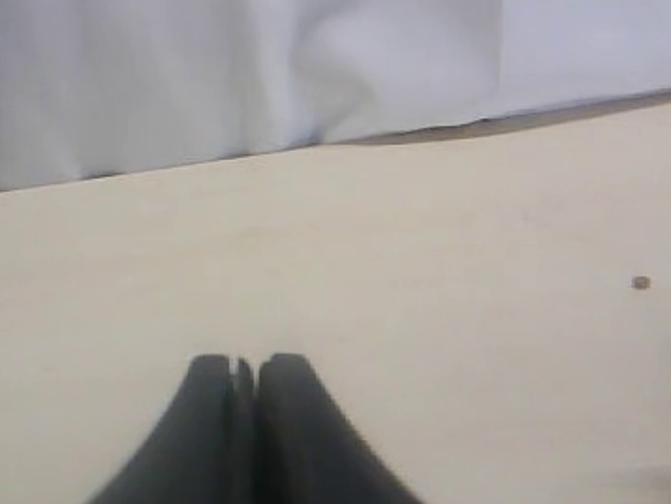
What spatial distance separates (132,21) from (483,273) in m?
0.294

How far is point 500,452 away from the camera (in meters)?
0.400

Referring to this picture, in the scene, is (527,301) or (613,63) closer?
(527,301)

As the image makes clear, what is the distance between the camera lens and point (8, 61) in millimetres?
625

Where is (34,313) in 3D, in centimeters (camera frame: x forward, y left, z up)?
(52.5, 17.4, -3.5)

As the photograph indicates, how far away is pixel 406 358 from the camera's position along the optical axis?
1.507ft

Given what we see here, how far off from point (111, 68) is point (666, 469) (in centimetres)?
43.5

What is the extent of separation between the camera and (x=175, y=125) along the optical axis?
0.659 m

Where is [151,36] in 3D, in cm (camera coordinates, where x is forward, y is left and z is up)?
(62.4, 12.6, 14.8)

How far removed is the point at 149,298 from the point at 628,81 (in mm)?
380

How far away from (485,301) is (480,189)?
5.05 inches

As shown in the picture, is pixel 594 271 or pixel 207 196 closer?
pixel 594 271

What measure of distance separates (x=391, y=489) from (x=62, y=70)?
23.58 inches

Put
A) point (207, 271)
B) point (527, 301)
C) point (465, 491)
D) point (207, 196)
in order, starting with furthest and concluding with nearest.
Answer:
point (207, 196)
point (207, 271)
point (527, 301)
point (465, 491)

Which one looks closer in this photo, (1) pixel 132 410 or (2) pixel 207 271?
(1) pixel 132 410

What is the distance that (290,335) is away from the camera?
1.584 ft

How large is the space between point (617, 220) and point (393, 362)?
180mm

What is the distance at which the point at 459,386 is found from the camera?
438 millimetres

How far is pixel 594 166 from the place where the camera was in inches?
24.14

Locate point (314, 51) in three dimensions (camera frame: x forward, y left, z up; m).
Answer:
(0.642, 0.014, 0.140)

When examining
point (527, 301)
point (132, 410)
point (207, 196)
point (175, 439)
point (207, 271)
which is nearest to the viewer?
point (175, 439)

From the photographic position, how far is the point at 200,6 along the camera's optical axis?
0.616 m

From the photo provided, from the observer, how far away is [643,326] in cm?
46.6
